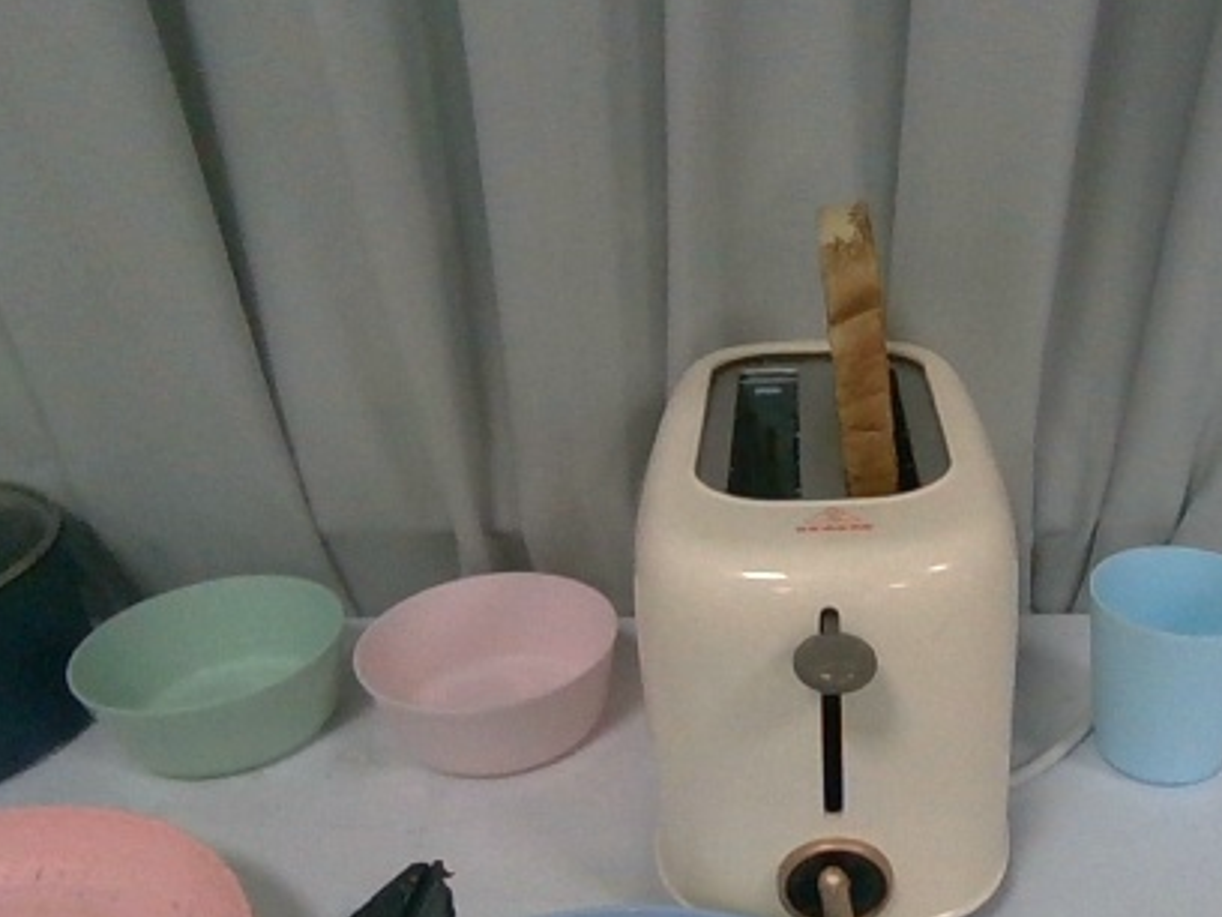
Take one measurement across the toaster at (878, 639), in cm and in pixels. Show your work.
Actual size: about 12.3 cm
Opposite edges: (639, 639), (1013, 639)
Size in the image = 1013 - 639 = 374 px
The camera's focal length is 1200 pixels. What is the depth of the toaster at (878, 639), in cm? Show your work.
Depth = focal length * actual size / size in the image = 1200 * 12.3 / 374 = 39.5 cm
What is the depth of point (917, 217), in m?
0.508
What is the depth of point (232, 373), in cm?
55.7
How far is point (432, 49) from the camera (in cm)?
49.5
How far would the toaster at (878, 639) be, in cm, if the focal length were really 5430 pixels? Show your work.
Depth = focal length * actual size / size in the image = 5430 * 12.3 / 374 = 178.6 cm
